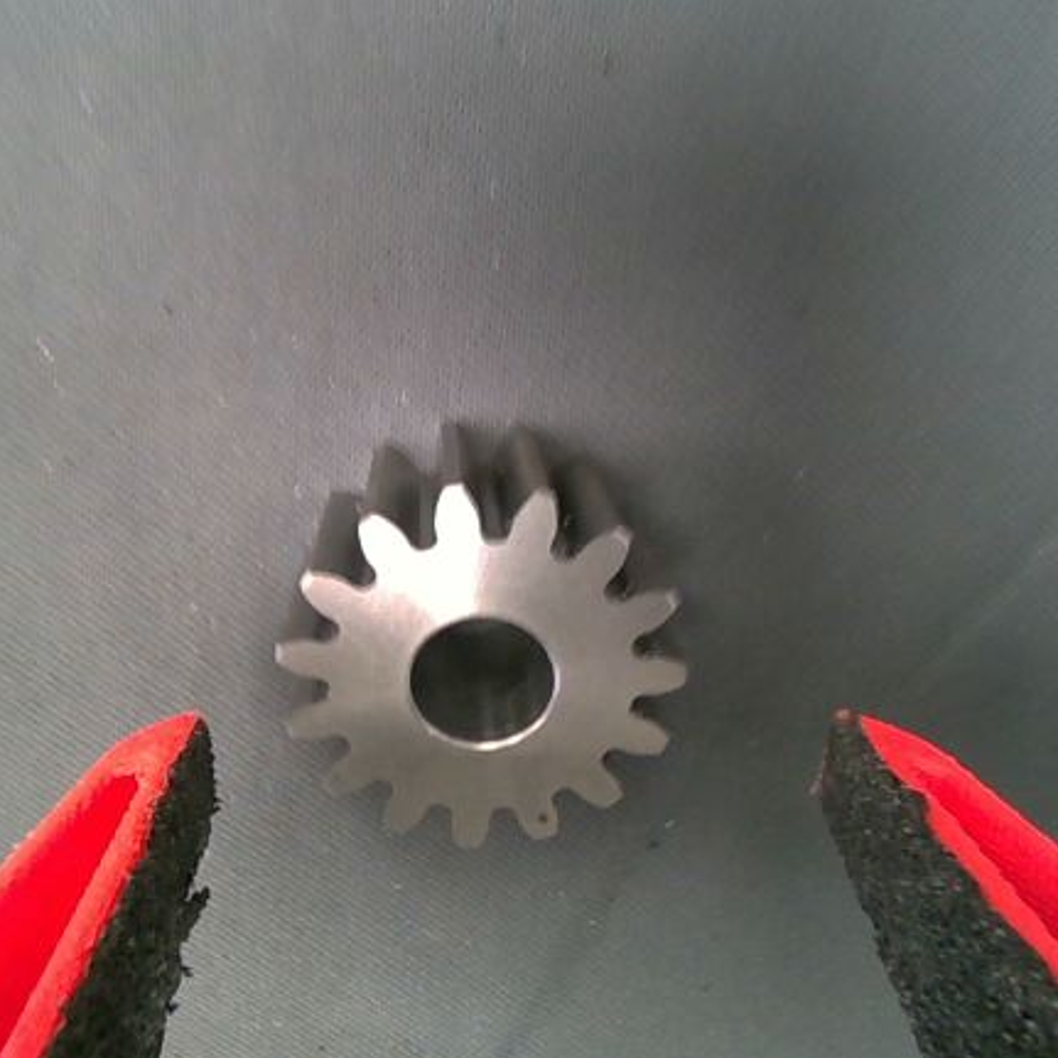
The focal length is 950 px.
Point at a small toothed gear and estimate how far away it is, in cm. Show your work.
Location: (438, 700)
Edges: (303, 579), (650, 694)
Apparent size = sqrt((650 - 303)**2 + (694 - 579)**2) = 366 px
True size ~ 3.9 cm
Distance = focal length * true size / apparent size = 950 * 3.9 / 366 = 10.1 cm
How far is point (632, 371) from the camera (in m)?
0.111
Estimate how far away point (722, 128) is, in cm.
10.2
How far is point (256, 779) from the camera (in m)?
0.132
